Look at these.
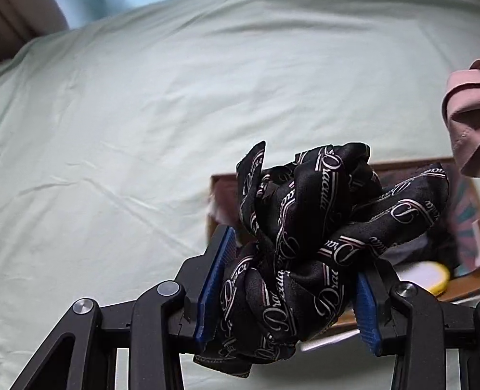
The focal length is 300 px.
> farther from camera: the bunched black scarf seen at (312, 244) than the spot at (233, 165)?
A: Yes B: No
B
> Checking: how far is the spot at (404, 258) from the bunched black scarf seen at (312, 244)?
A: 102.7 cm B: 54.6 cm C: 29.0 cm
C
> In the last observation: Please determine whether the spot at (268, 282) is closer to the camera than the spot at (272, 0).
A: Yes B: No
A
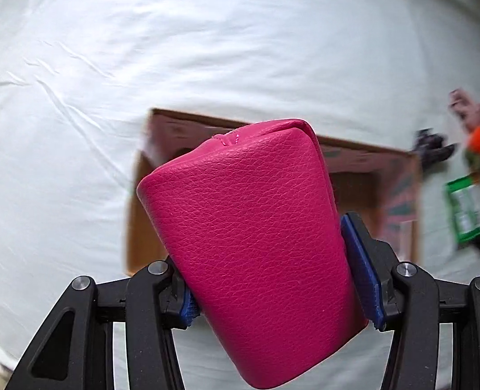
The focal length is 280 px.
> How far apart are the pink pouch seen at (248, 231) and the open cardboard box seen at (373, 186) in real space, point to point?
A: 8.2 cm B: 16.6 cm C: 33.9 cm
C
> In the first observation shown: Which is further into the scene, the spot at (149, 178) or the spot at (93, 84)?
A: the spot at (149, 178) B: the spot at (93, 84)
B
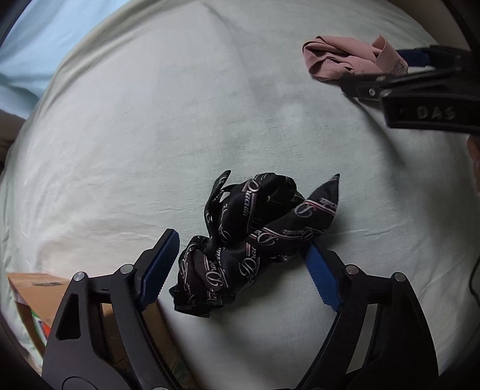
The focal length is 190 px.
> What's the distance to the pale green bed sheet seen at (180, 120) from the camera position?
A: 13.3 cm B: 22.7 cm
A
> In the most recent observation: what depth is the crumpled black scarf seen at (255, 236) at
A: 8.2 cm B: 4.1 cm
A
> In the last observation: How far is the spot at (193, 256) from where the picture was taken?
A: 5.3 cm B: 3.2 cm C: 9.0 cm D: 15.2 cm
C
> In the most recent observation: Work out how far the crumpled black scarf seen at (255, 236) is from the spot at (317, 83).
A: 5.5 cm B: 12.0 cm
B
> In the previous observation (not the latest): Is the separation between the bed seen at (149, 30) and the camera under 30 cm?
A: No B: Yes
A
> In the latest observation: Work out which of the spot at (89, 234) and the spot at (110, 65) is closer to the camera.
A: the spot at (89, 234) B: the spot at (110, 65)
A
